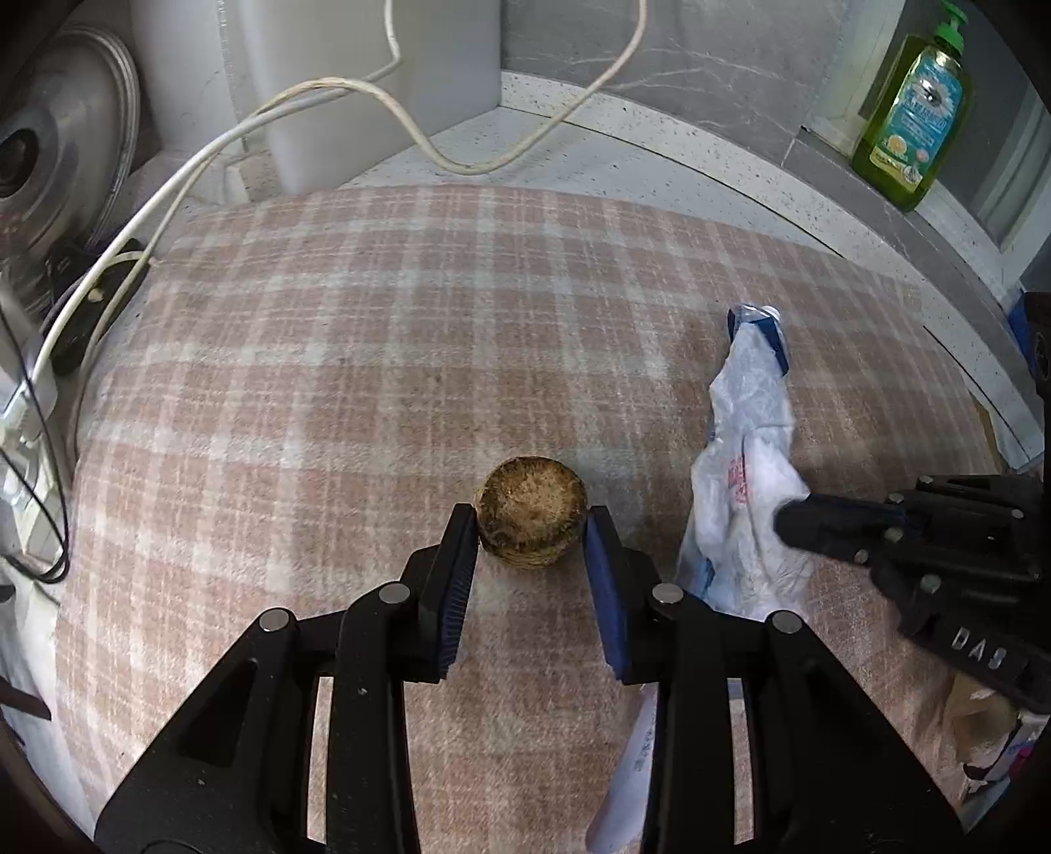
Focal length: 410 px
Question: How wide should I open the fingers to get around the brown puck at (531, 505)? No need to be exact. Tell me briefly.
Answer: A grasp on the brown puck at (531, 505) requires a jaw opening of about 3 cm.

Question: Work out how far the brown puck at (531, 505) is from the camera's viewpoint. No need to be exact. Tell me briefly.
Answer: Along the camera's viewing axis, the brown puck at (531, 505) is 12 cm out.

